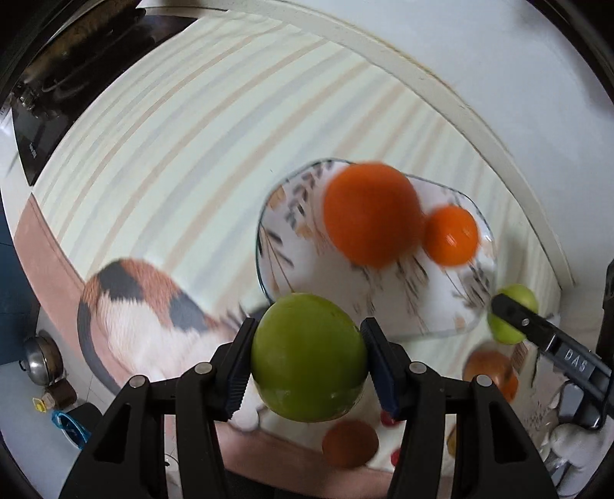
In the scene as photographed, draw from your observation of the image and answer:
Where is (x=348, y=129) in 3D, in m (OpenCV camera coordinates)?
(0.045, -0.149, 0.234)

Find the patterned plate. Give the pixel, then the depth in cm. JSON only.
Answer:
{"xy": [441, 307], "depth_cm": 22.3}

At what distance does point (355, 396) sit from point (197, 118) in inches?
11.11

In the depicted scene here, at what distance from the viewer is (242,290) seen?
0.20m

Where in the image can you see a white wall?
[479, 57]

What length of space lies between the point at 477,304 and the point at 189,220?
321 millimetres

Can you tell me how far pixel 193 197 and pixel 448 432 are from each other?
0.44 meters

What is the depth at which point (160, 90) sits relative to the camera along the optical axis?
19.5 centimetres

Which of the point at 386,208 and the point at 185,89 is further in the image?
the point at 185,89

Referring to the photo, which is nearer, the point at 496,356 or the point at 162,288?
the point at 162,288

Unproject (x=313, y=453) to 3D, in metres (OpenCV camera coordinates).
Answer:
(0.005, 0.208, 0.191)

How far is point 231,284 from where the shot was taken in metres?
0.20

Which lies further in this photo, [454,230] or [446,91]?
[446,91]

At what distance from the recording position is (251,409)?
0.611ft

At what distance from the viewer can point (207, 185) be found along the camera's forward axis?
200 millimetres

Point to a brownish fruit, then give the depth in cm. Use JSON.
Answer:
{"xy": [491, 368], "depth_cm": 19.4}

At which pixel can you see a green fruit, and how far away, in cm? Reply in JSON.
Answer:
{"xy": [309, 354], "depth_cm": 8.1}

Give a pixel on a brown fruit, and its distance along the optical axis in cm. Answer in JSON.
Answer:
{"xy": [349, 443], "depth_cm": 15.9}

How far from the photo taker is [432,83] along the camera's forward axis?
233mm

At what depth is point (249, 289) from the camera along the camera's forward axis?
0.20m

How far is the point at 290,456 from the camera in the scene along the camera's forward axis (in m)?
0.19

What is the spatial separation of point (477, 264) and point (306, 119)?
0.26 meters

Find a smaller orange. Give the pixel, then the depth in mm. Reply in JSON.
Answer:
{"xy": [451, 234], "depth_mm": 183}
